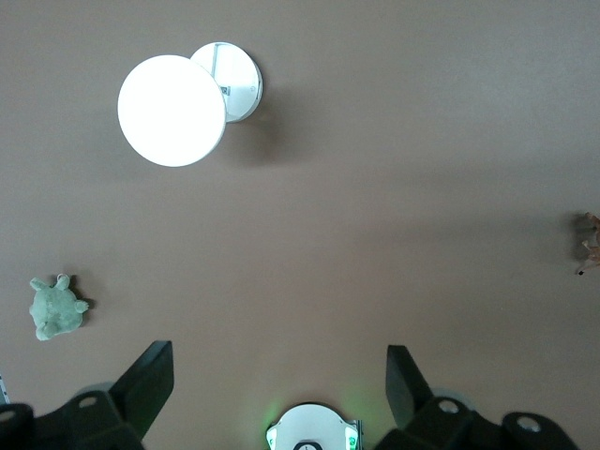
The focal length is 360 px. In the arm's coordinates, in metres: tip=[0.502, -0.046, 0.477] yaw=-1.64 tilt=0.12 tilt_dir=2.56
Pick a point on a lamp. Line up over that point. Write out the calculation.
Lamp: at (178, 100)
Spot straight below the gripper: (313, 210)
Gap right in the image ≈ -0.136 m
Gap up in the image ≈ 0.156 m
Image right, in the arm's axes = (cos(yaw), sin(yaw)) = (cos(-1.64), sin(-1.64)) = (-0.069, -0.998)
Image up, in the arm's axes = (-sin(yaw), cos(yaw)) = (0.998, -0.069)
Move = gap right · image right + gap up · image up = -0.136 · (-0.069, -0.998) + 0.156 · (0.998, -0.069) = (0.165, 0.125) m
Target = tip + move = (0.502, -0.046) + (0.165, 0.125) = (0.667, 0.079) m
Distance to move = √(0.165² + 0.125²) = 0.207 m
Already lined up (within 0.02 m)? 0.207 ≥ 0.02, so no
